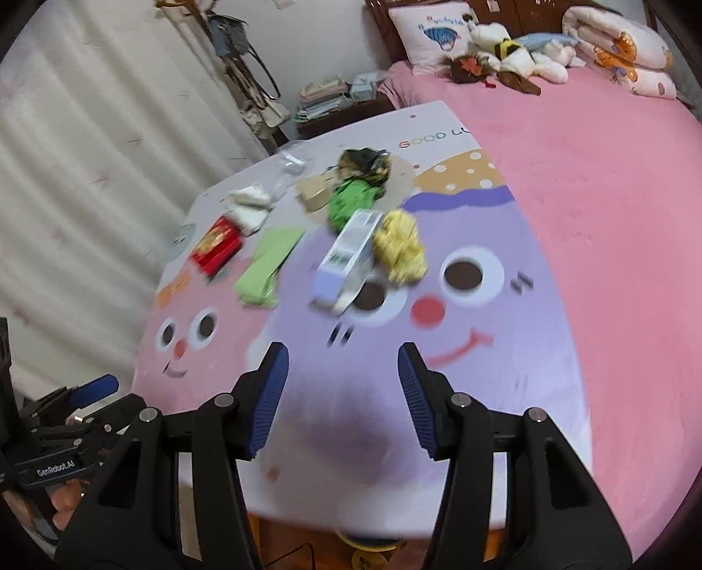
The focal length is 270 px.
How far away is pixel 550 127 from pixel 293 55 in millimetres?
1373

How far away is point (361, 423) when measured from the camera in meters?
0.222

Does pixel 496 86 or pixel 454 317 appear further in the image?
pixel 496 86

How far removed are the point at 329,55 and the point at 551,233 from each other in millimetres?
1492

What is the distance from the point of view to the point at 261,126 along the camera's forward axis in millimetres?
1110

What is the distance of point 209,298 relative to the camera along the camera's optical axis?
404 millimetres

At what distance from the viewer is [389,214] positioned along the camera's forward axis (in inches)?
11.00

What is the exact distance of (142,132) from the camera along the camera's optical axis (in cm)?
54.1

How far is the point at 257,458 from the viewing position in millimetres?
235

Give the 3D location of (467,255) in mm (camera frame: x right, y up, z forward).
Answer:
(127, 22, 268)

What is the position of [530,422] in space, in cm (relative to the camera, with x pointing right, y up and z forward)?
(5.7, -4.6, 6.1)

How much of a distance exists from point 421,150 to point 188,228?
22.51 inches

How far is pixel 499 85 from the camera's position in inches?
27.34

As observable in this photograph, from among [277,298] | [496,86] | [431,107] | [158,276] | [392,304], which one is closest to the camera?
[392,304]

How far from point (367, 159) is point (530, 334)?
285 millimetres

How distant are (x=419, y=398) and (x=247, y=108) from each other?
1.388 meters

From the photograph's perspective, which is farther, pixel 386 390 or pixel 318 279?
pixel 318 279

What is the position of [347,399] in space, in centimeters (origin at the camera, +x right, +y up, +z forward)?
(-0.2, -11.8, 24.0)

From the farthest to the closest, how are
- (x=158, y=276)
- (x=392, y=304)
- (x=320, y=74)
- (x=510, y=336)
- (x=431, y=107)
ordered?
(x=320, y=74)
(x=158, y=276)
(x=431, y=107)
(x=392, y=304)
(x=510, y=336)

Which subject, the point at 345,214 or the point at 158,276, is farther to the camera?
the point at 158,276

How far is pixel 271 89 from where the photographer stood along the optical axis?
1124mm

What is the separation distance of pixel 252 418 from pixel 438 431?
57mm

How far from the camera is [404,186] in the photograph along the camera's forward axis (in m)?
0.360
